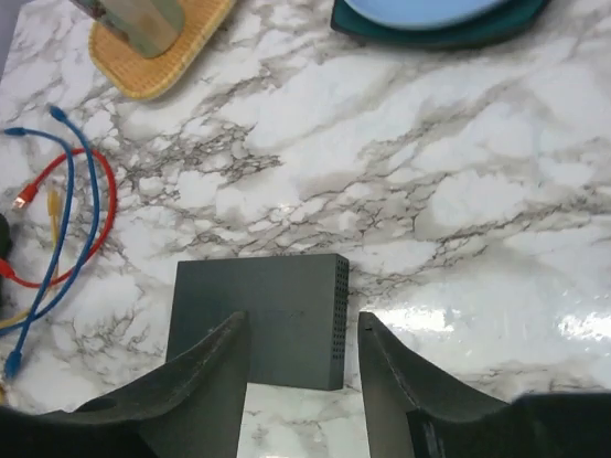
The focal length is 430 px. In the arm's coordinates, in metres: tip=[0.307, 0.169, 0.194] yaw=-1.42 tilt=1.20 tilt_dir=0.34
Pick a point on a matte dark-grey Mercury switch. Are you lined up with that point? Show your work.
Matte dark-grey Mercury switch: pixel (293, 295)
Going straight down, the gripper lands at: (424, 359)
Offset right in the image: about -0.089 m
Offset up in the image: about 0.050 m
Image right, in the arm's axes = (cos(yaw), sin(yaw)) = (cos(-1.42), sin(-1.42)) = (0.150, -0.989)
Image up, in the arm's axes = (-sin(yaw), cos(yaw)) = (0.989, 0.150)
Move = offset right * image right + offset up * image up = -0.089 * (0.150, -0.989) + 0.050 * (0.989, 0.150) = (0.036, 0.096) m
Target = tip + move = (0.307, 0.169) + (0.036, 0.096) = (0.343, 0.265) m
Distance to move = sqrt(0.036^2 + 0.096^2) = 0.103 m
Lined up (within 0.02 m)? 0.103 >= 0.02, so no
